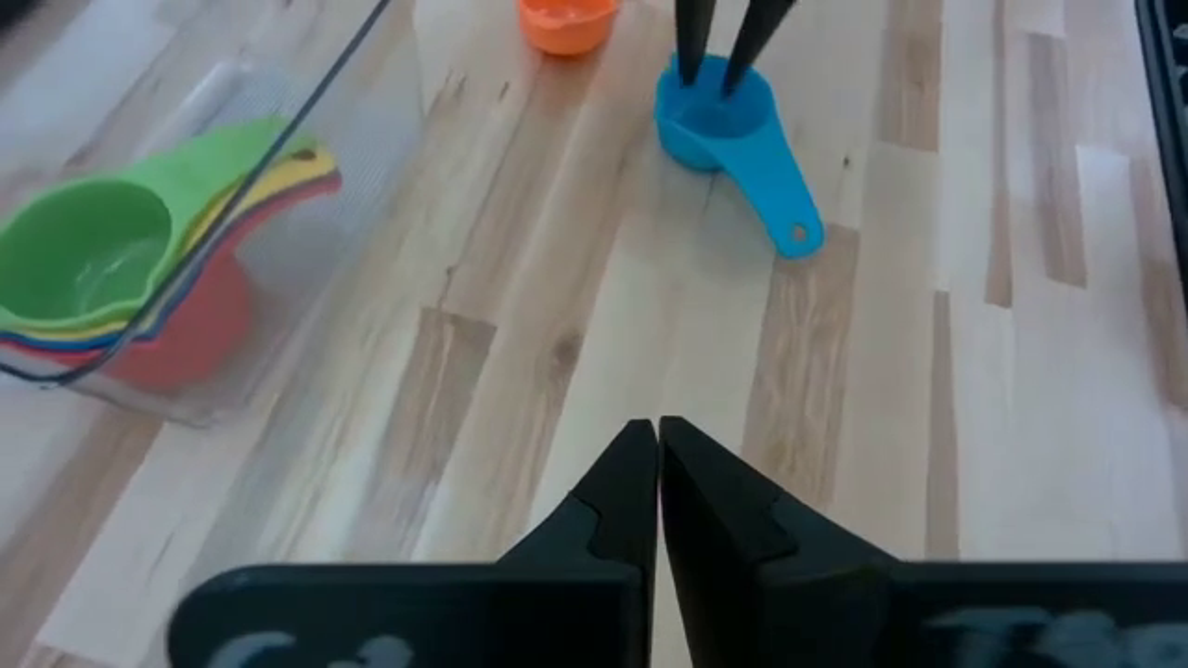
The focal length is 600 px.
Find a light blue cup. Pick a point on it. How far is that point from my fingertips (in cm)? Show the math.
Where the fingertips would meet: at (655, 445), depth ≈ 11.0 cm
Light blue cup: at (719, 130), depth ≈ 32.4 cm
Forward = object depth - fingertip depth = 32.4 - 11.0 = 21.4 cm
Right of the fingertips ≈ 5.4 cm
Down from the fingertips ≈ -13.2 cm
Distance = √(forward² + right² + down²) = √(21.4² + 5.4² + (-13.2)²) = 25.7 cm
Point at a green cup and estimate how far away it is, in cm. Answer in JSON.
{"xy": [93, 240], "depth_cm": 26.5}
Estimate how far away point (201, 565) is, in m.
0.253
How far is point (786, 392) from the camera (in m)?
0.301
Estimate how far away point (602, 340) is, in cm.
30.7
